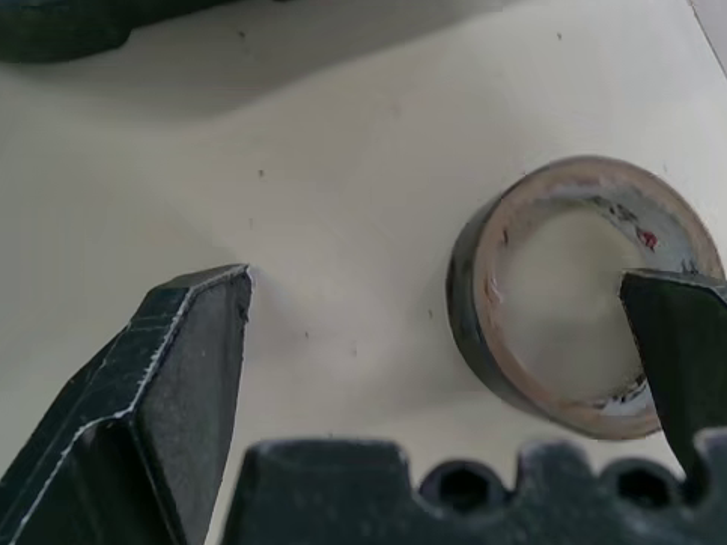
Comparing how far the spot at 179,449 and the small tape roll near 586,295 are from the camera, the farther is the small tape roll near 586,295.
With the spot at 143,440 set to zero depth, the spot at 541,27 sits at sixty-four millimetres.
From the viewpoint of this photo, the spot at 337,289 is one hundred twelve millimetres away.
